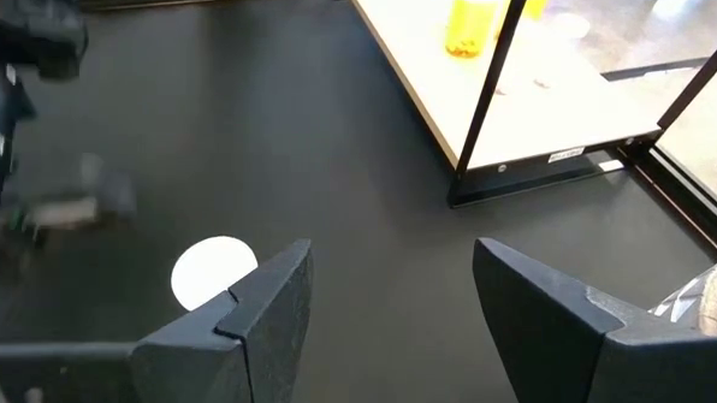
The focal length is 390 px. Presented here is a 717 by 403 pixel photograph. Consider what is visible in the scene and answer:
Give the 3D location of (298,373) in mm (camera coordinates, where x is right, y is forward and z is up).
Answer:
(-37, 243, -106)

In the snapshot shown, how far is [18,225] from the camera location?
0.681 ft

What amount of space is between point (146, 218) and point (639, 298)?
0.382m

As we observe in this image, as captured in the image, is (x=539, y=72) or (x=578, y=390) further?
(x=539, y=72)

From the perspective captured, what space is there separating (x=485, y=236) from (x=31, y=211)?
0.977 ft

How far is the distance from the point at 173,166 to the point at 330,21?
0.305 metres

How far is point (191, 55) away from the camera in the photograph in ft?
1.512

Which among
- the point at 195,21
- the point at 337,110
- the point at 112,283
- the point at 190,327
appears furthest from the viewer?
the point at 195,21

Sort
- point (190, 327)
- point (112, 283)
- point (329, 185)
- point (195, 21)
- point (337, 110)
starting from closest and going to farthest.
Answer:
point (190, 327) < point (112, 283) < point (329, 185) < point (337, 110) < point (195, 21)

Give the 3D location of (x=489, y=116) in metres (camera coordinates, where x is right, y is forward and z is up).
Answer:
(0.113, 0.332, 0.074)

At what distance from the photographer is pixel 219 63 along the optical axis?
1.484 feet

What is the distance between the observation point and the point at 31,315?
261 mm

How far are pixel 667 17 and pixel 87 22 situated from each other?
9.052ft

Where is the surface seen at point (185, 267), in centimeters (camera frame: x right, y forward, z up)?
(-12.6, 28.7, -4.8)

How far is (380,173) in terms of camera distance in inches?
13.85

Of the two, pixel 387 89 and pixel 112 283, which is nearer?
pixel 112 283

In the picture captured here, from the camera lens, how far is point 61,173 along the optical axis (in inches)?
13.36

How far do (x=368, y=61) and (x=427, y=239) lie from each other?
0.257m

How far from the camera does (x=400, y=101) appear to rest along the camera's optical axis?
419mm

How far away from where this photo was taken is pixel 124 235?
0.994 ft

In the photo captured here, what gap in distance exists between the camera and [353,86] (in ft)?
1.422

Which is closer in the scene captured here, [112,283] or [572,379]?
[572,379]

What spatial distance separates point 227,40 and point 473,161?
0.356 meters
